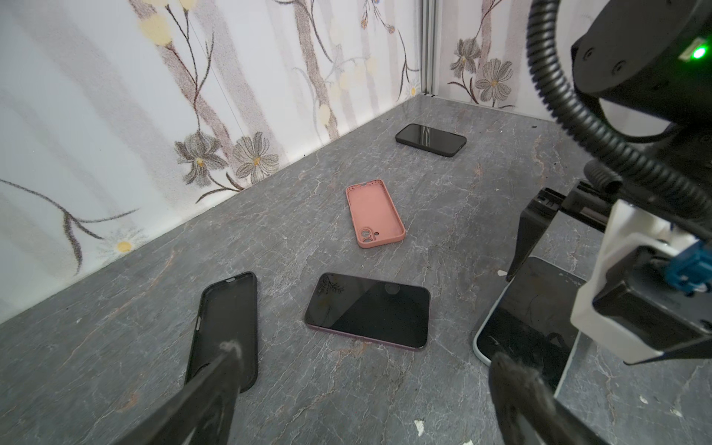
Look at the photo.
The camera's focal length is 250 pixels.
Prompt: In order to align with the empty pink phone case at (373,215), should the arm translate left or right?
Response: To line up with the empty pink phone case at (373,215), the gripper must shift right.

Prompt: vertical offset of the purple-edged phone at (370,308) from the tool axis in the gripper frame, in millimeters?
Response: In the tool frame, the vertical correction needed to align with the purple-edged phone at (370,308) is 133 millimeters down.

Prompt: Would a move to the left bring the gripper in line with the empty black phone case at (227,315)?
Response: Yes.

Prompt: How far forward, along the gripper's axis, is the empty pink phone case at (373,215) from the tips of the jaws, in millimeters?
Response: In the gripper's forward direction, the gap from the tips to the empty pink phone case at (373,215) measures 315 millimeters.

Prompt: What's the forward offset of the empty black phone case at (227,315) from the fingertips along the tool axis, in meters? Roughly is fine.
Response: Along where the gripper points, the separation between its tips and the empty black phone case at (227,315) is 0.18 meters.

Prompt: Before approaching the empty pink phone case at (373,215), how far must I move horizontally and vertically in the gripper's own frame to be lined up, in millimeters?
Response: The sideways and vertical offset from the gripper's axis to the empty pink phone case at (373,215) is 21 millimeters to the right and 94 millimeters down.

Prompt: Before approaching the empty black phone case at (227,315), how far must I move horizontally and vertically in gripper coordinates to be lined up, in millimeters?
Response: To center the empty black phone case at (227,315) on the tool axis, the gripper moves 175 millimeters to the left and 161 millimeters down.

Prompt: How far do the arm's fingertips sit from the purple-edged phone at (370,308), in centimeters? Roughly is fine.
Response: The purple-edged phone at (370,308) is located 21 centimeters from the end effector's fingertips.

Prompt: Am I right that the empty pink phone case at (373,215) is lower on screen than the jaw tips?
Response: No.

